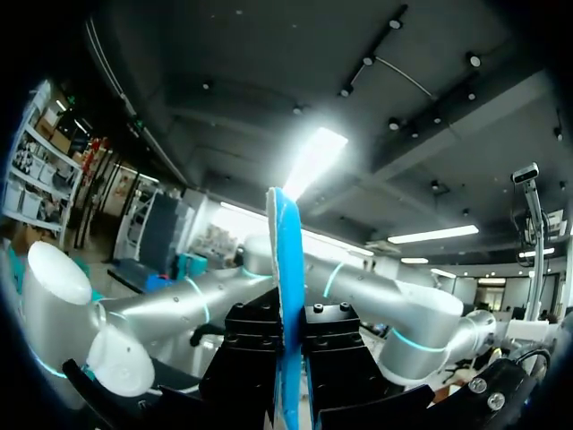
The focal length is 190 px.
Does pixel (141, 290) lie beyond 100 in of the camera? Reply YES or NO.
NO.
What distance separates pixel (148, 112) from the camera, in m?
Roughly 2.352 m.
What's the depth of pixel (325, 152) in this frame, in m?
Pixel (325, 152) sits about 1.988 m away.
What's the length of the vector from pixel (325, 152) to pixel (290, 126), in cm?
That's roughly 102.4 cm.
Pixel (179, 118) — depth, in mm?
The camera is 3030 mm from pixel (179, 118).
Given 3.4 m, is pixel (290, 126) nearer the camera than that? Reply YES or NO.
YES.
